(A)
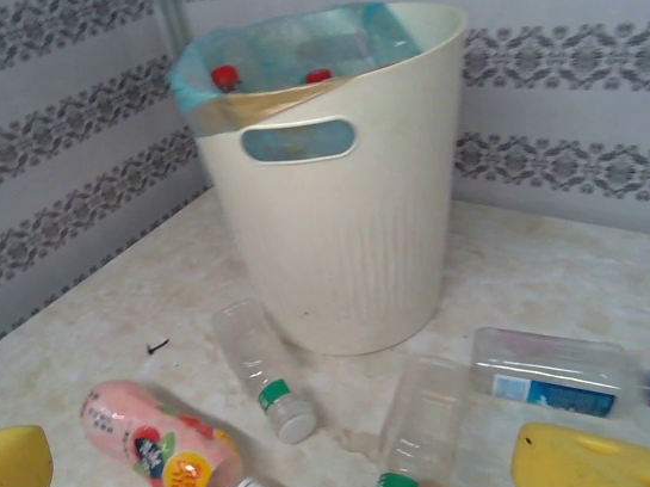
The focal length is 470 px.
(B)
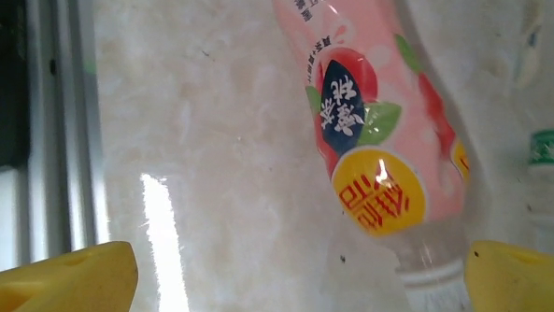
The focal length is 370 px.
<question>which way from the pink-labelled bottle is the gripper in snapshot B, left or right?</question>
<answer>Left</answer>
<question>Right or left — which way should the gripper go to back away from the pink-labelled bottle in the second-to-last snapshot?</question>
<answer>Right</answer>
